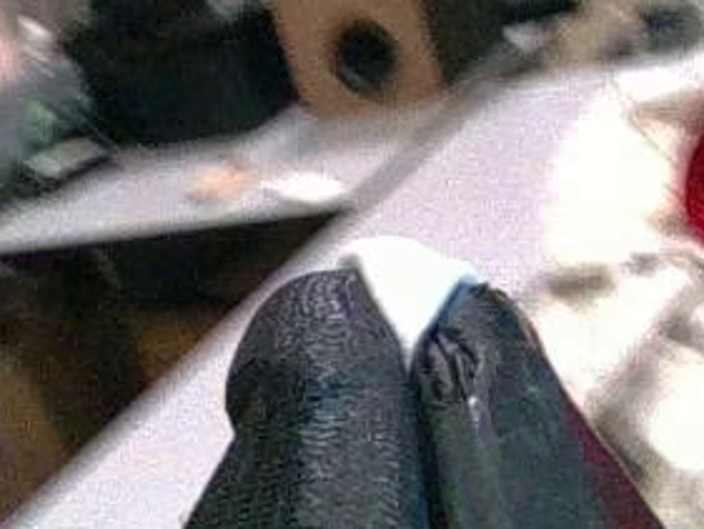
* **depth at the point at (532, 485) (mm):** 66
* **the point at (349, 387) depth estimate (mm):** 73
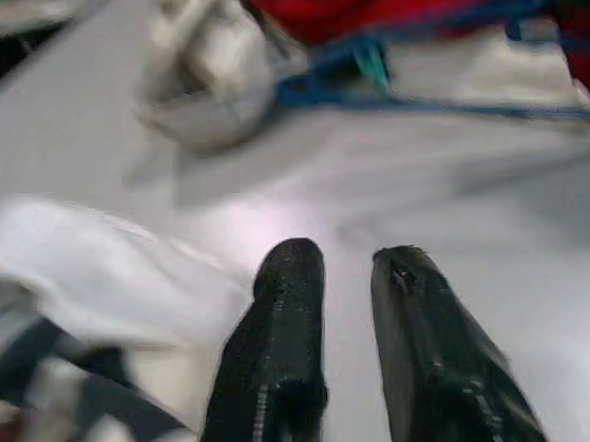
* **depth at the point at (223, 75) (mm):** 349
* **the point at (149, 363) depth estimate (mm):** 164
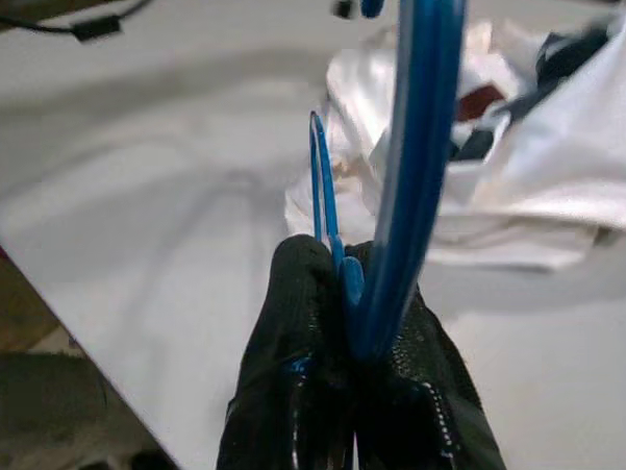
* **depth at the point at (121, 181) (mm):** 253
* **the point at (259, 163) depth estimate (mm):** 264
